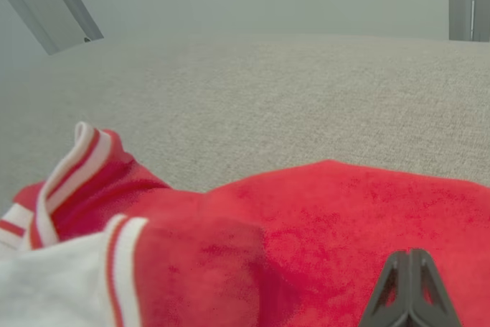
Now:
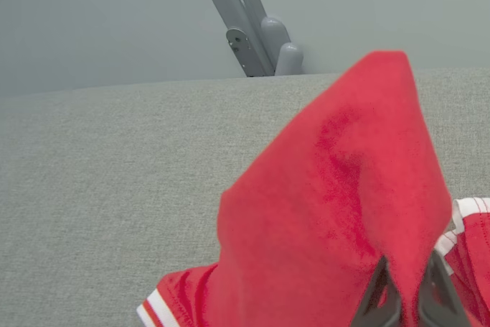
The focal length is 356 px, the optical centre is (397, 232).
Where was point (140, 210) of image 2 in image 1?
[426, 89]
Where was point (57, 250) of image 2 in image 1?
[328, 104]
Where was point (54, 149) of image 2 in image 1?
[327, 47]
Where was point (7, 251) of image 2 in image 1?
[272, 99]
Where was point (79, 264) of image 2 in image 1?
[354, 116]
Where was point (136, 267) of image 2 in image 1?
[424, 127]
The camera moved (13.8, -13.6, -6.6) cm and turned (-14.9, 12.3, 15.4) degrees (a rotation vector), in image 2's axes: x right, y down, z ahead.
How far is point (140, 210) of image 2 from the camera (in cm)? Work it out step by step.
In image 1: (426, 89)
Lens distortion: too large to triangulate
Estimated depth ≈ 27.4 cm
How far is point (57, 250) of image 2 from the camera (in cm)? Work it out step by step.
In image 1: (328, 104)
Lens distortion: too large to triangulate
Estimated depth ≈ 26.3 cm
